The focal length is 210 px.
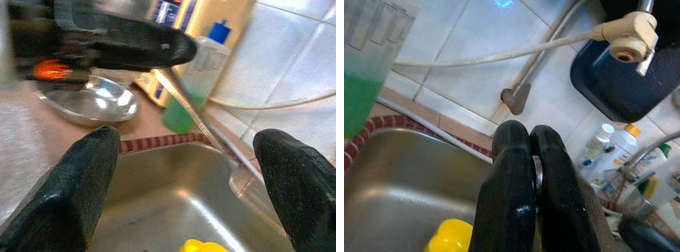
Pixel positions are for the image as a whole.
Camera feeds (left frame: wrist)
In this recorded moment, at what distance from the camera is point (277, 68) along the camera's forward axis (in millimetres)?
421

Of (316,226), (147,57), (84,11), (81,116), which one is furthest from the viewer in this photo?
(81,116)

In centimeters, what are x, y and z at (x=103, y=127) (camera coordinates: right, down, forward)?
(-2.9, 0.2, 9.4)

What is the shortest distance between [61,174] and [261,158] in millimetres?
78

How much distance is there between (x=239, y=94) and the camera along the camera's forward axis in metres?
0.48

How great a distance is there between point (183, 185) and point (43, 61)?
0.39m

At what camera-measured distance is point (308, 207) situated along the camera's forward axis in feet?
0.21

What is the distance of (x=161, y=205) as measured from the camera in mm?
418

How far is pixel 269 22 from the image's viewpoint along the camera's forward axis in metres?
0.43

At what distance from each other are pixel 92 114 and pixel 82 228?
29.6 cm

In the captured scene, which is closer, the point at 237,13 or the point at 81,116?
the point at 81,116

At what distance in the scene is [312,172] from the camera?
0.209 feet

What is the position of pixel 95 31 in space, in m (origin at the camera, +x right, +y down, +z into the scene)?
(-0.036, -0.046, 0.103)

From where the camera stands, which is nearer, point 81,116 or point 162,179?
point 81,116

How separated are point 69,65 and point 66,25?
0.02m

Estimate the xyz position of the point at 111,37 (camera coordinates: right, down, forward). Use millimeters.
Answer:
(-30, -47, 112)

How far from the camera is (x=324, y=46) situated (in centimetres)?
36.9

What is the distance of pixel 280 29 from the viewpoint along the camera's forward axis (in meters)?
0.42

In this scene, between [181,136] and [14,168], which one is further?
[181,136]

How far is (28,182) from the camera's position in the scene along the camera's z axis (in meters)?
0.18

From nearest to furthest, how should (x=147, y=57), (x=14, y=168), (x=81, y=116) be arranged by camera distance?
(x=147, y=57), (x=14, y=168), (x=81, y=116)

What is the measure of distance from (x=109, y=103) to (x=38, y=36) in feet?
0.96

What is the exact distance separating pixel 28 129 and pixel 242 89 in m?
0.41
